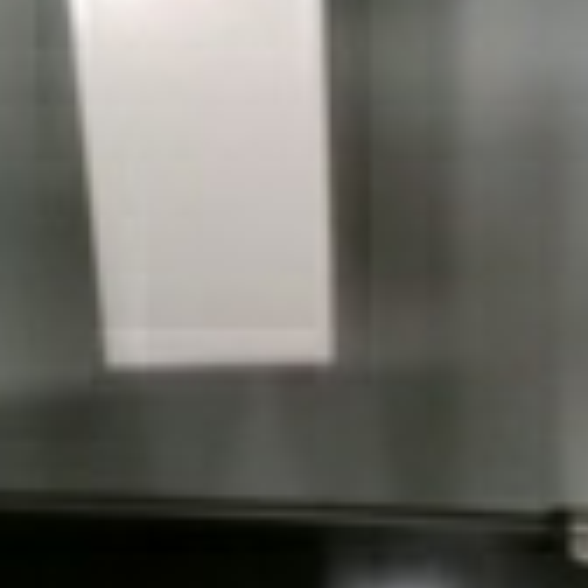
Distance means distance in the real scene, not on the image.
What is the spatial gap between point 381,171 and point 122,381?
51 mm

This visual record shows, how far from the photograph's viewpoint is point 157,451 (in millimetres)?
163

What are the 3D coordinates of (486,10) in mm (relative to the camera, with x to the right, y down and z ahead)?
(27, -40, 150)

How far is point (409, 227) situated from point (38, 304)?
0.06 metres

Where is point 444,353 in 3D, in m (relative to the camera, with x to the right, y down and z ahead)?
(0.023, 0.009, 0.160)

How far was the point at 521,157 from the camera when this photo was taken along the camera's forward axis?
0.16m

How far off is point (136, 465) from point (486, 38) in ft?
0.27

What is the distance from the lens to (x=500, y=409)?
15.9cm

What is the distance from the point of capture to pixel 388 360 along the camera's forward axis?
0.526 ft

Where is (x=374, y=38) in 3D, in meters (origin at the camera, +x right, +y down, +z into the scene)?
(0.012, -0.037, 0.151)

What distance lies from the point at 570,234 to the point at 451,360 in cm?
2.6

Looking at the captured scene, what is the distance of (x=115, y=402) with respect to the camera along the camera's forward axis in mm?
165

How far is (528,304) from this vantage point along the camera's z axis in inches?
6.29

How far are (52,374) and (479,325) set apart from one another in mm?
67

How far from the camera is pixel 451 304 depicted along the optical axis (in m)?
0.16

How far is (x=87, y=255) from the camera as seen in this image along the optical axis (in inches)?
6.42

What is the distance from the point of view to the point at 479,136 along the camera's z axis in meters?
0.16
